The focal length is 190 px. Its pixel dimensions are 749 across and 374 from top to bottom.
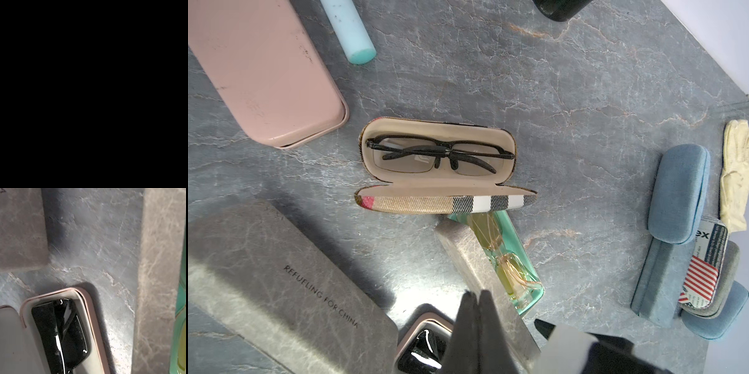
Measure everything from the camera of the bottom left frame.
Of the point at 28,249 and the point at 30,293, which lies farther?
the point at 30,293

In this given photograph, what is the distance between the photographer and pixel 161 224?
0.236 ft

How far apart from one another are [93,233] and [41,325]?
0.091 m

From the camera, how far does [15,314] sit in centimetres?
17.7

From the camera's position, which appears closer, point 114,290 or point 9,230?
point 9,230

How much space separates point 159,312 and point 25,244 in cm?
11.0

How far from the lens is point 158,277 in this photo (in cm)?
7.3

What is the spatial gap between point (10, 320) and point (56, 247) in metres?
0.071

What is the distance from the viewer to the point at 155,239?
0.239 feet

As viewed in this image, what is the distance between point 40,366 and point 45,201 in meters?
0.141

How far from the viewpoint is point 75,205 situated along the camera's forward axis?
173 mm

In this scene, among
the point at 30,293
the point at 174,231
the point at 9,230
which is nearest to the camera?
the point at 174,231

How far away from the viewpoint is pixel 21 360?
166 mm

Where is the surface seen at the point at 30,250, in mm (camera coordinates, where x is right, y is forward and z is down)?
(-44, 150, -20)

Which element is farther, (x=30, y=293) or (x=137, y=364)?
(x=30, y=293)

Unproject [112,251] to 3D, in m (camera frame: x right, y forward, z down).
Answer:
(0.019, 0.165, -0.023)

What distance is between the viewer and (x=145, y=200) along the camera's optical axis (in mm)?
73

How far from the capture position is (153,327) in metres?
0.074

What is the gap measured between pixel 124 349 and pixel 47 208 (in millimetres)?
138

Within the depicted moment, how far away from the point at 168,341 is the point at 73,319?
4.43 inches

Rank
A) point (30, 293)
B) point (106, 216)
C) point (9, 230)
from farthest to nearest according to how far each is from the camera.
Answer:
point (30, 293) → point (106, 216) → point (9, 230)

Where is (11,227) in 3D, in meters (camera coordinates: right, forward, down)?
(-0.052, 0.139, -0.032)

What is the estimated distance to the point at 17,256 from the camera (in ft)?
0.464
